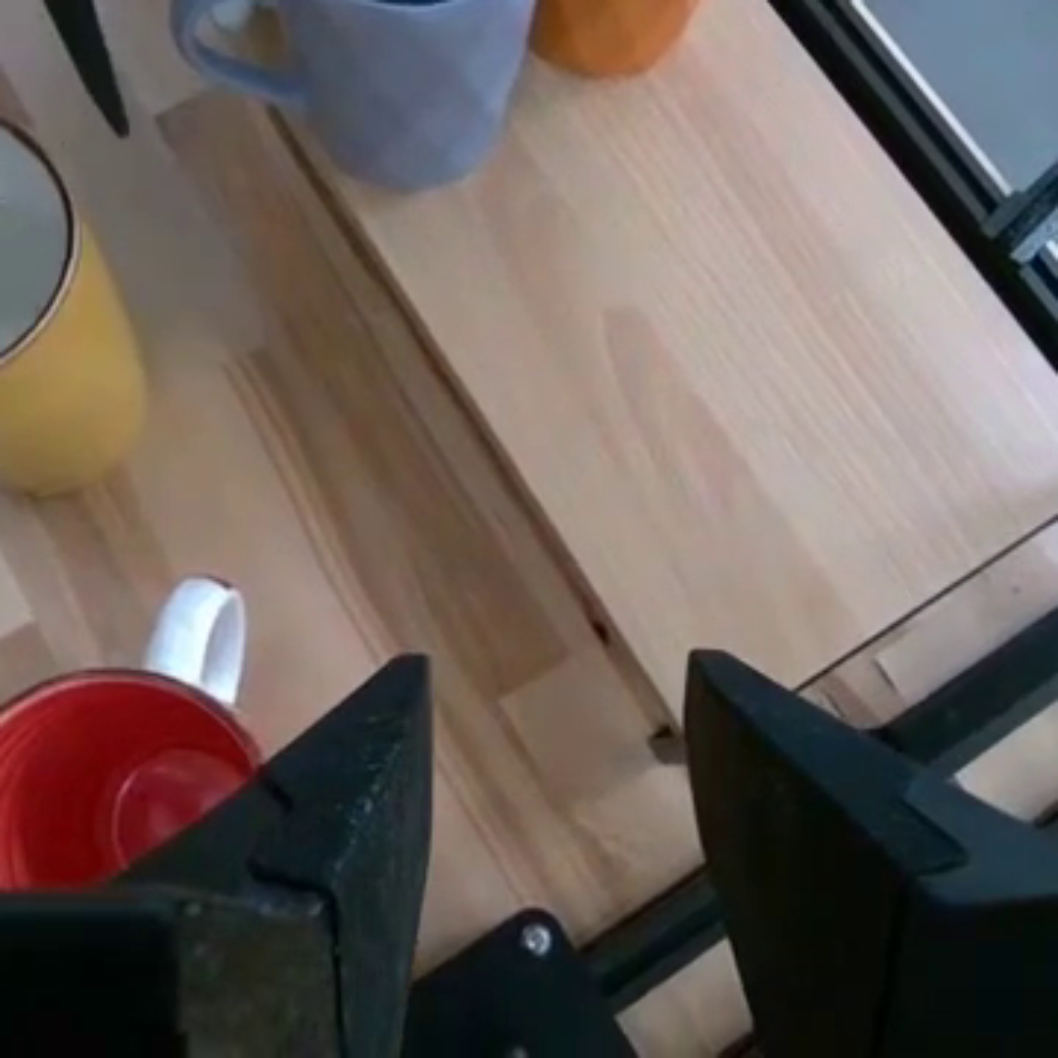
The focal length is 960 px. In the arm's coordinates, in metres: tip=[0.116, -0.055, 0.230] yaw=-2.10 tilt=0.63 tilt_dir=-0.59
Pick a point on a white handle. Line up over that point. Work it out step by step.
White handle: pixel (195, 650)
Going straight down, the gripper lands at: (474, 763)
Gap right in the image ≈ -0.081 m
Gap up in the image ≈ 0.027 m
Image right, in the arm's axes = (cos(yaw), sin(yaw)) = (cos(-2.10), sin(-2.10)) = (-0.505, -0.863)
Image up, in the arm's axes = (-sin(yaw), cos(yaw)) = (0.863, -0.505)
Move = gap right × image right + gap up × image up = -0.081 × (-0.505, -0.863) + 0.027 × (0.863, -0.505) = (0.064, 0.056) m
Target = tip + move = (0.116, -0.055) + (0.064, 0.056) = (0.180, 0.001) m
Distance to move = √(0.064² + 0.056²) = 0.085 m
Lined up already (within 0.02 m)? 0.085 ≥ 0.02, so no
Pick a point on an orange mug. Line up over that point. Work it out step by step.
Orange mug: pixel (618, 48)
Going straight down, the gripper lands at: (474, 763)
Gap right in the image ≈ 0.049 m
Gap up in the image ≈ 0.257 m
Image right, in the arm's axes = (cos(yaw), sin(yaw)) = (cos(-2.10), sin(-2.10)) = (-0.505, -0.863)
Image up, in the arm's axes = (-sin(yaw), cos(yaw)) = (0.863, -0.505)
Move = gap right × image right + gap up × image up = 0.049 × (-0.505, -0.863) + 0.257 × (0.863, -0.505) = (0.197, -0.172) m
Target = tip + move = (0.116, -0.055) + (0.197, -0.172) = (0.313, -0.227) m
Distance to move = √(0.197² + (-0.172)²) = 0.262 m
Lined up already (within 0.02 m)? 0.262 ≥ 0.02, so no
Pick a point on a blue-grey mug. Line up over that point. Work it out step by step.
Blue-grey mug: pixel (395, 83)
Going straight down, the gripper lands at: (474, 763)
Gap right in the image ≈ -0.030 m
Gap up in the image ≈ 0.197 m
Image right, in the arm's axes = (cos(yaw), sin(yaw)) = (cos(-2.10), sin(-2.10)) = (-0.505, -0.863)
Image up, in the arm's axes = (-sin(yaw), cos(yaw)) = (0.863, -0.505)
Move = gap right × image right + gap up × image up = -0.030 × (-0.505, -0.863) + 0.197 × (0.863, -0.505) = (0.185, -0.074) m
Target = tip + move = (0.116, -0.055) + (0.185, -0.074) = (0.301, -0.129) m
Distance to move = √(0.185² + (-0.074)²) = 0.199 m
Lined up already (within 0.02 m)? 0.199 ≥ 0.02, so no
